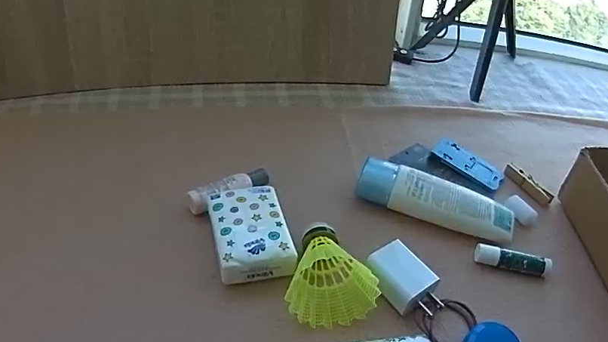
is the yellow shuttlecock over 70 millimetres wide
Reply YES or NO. NO.
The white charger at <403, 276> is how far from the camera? Approx. 319 millimetres.
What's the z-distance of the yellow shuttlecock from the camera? Approx. 300 millimetres.
